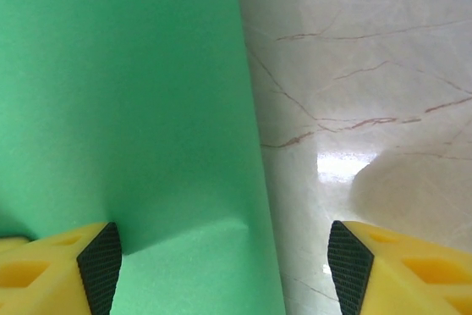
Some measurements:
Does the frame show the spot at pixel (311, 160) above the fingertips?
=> yes
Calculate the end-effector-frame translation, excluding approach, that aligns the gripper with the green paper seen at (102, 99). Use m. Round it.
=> left by 0.03m, up by 0.04m
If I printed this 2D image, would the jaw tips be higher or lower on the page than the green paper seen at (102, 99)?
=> lower
